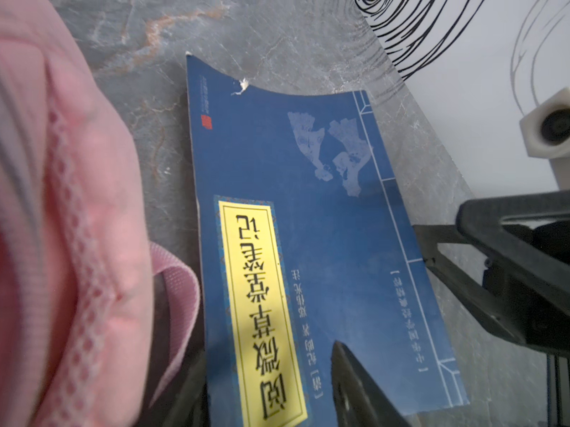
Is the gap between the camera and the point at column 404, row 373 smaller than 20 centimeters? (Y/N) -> Y
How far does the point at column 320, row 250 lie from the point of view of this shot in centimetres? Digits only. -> 13.1
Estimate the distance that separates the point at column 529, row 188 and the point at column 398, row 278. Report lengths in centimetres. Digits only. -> 36.4
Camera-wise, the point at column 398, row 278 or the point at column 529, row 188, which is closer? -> point at column 398, row 278
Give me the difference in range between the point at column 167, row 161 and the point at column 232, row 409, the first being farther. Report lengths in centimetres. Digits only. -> 3.3
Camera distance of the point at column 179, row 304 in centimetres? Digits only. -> 8.8
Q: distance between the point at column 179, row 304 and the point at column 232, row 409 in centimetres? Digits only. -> 4.0
